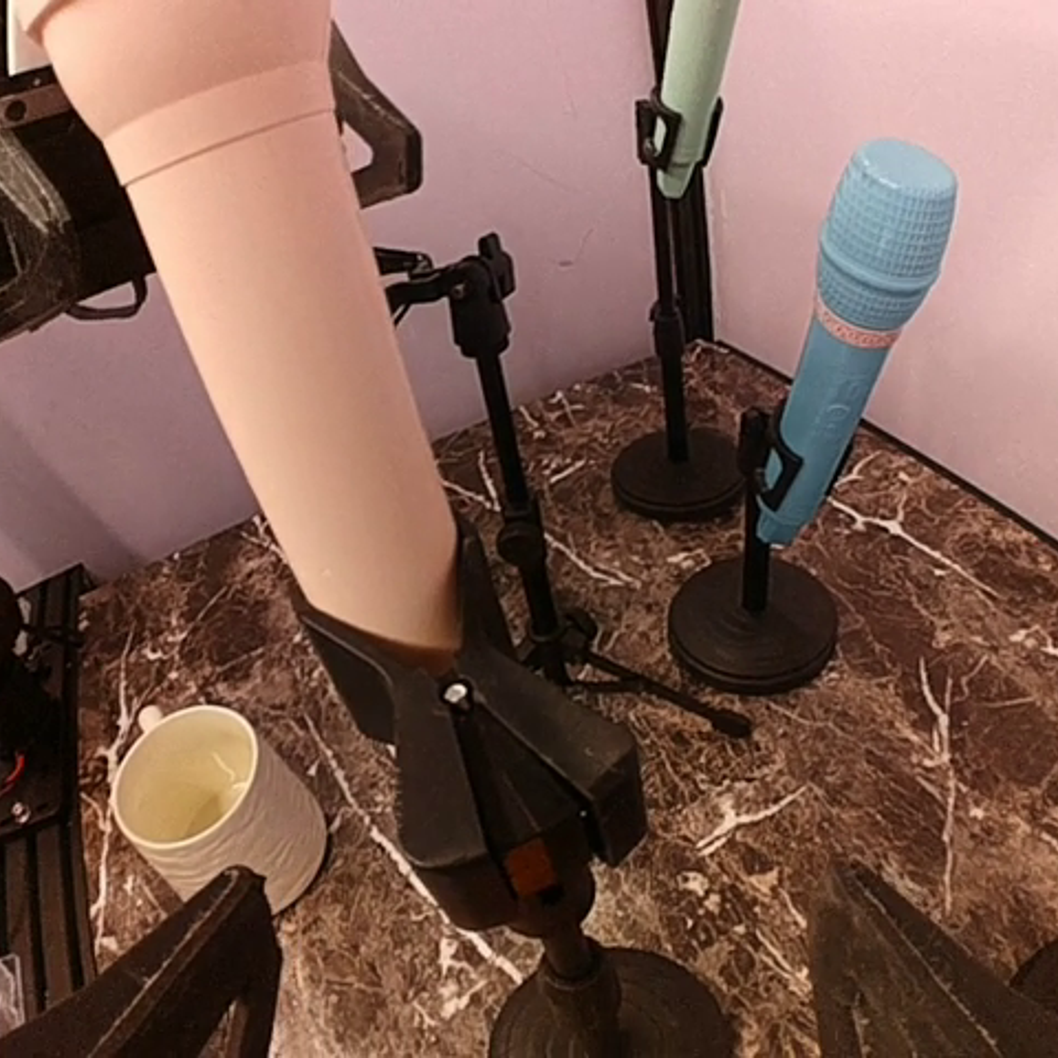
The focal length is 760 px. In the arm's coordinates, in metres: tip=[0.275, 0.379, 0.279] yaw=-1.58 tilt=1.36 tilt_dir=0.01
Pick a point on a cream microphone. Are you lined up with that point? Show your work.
Cream microphone: at (206, 100)
Where the gripper would land, going straight down: below the picture
Offset right in the picture ~ -0.035 m
Offset up in the picture ~ 0.061 m
Picture right, in the arm's axes = (cos(yaw), sin(yaw)) = (cos(-1.58), sin(-1.58)) = (-0.009, -1.000)
Picture up, in the arm's axes = (-sin(yaw), cos(yaw)) = (1.000, -0.009)
Move = offset right * picture right + offset up * picture up = -0.035 * (-0.009, -1.000) + 0.061 * (1.000, -0.009) = (0.061, 0.034) m
Target = tip + move = (0.275, 0.379) + (0.061, 0.034) = (0.336, 0.413) m
Distance to move = sqrt(0.061**2 + 0.034**2) = 0.070 m
Lined up (within 0.02 m)? 0.070 >= 0.02, so no
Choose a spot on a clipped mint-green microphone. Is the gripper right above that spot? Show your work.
Clipped mint-green microphone: at (706, 45)
Where the gripper would land, going straight down: below the picture
Offset right in the picture ~ 0.096 m
Offset up in the picture ~ 0.374 m
Picture right, in the arm's axes = (cos(yaw), sin(yaw)) = (cos(-1.58), sin(-1.58)) = (-0.009, -1.000)
Picture up, in the arm's axes = (-sin(yaw), cos(yaw)) = (1.000, -0.009)
Move = offset right * picture right + offset up * picture up = 0.096 * (-0.009, -1.000) + 0.374 * (1.000, -0.009) = (0.373, -0.099) m
Target = tip + move = (0.275, 0.379) + (0.373, -0.099) = (0.648, 0.280) m
Distance to move = sqrt(0.373**2 + (-0.099)**2) = 0.386 m
Lined up (within 0.02 m)? 0.386 >= 0.02, so no
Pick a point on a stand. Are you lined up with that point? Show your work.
Stand: at (750, 618)
Where the gripper would land, going straight down: below the picture
Offset right in the picture ~ 0.102 m
Offset up in the picture ~ 0.293 m
Picture right, in the arm's axes = (cos(yaw), sin(yaw)) = (cos(-1.58), sin(-1.58)) = (-0.009, -1.000)
Picture up, in the arm's axes = (-sin(yaw), cos(yaw)) = (1.000, -0.009)
Move = offset right * picture right + offset up * picture up = 0.102 * (-0.009, -1.000) + 0.293 * (1.000, -0.009) = (0.292, -0.105) m
Target = tip + move = (0.275, 0.379) + (0.292, -0.105) = (0.567, 0.274) m
Distance to move = sqrt(0.292**2 + (-0.105)**2) = 0.310 m
Lined up (within 0.02 m)? 0.310 >= 0.02, so no
